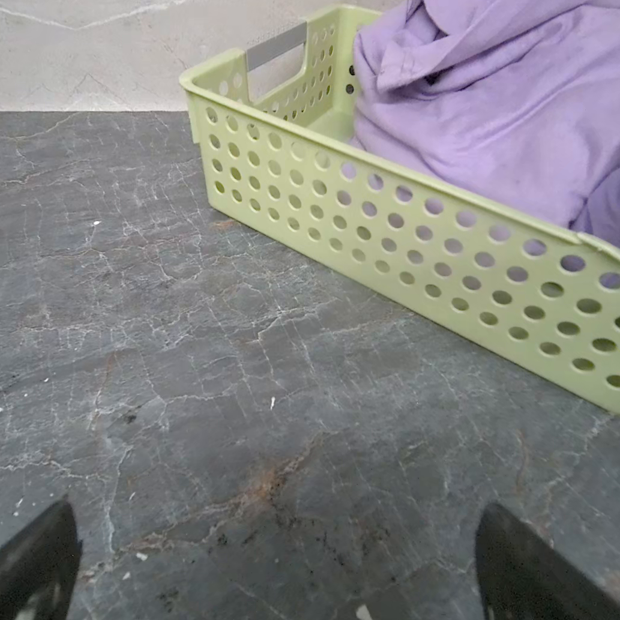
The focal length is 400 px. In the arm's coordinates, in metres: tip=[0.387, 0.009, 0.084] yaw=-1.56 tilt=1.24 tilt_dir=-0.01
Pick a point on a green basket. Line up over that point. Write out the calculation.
Green basket: pixel (610, 323)
Spot straight below the gripper: (267, 591)
Offset right in the picture ≈ 0.144 m
Offset up in the picture ≈ 0.078 m
Picture right, in the arm's axes = (cos(yaw), sin(yaw)) = (cos(-1.56), sin(-1.56)) = (0.011, -1.000)
Picture up, in the arm's axes = (-sin(yaw), cos(yaw)) = (1.000, 0.011)
Move = offset right · picture right + offset up · picture up = 0.144 · (0.011, -1.000) + 0.078 · (1.000, 0.011) = (0.080, -0.143) m
New position = tip + move = (0.387, 0.009) + (0.080, -0.143) = (0.467, -0.134) m
Distance to move = √(0.080² + (-0.143)²) = 0.164 m
Lined up before the move (within 0.02 m)? 0.164 ≥ 0.02, so no
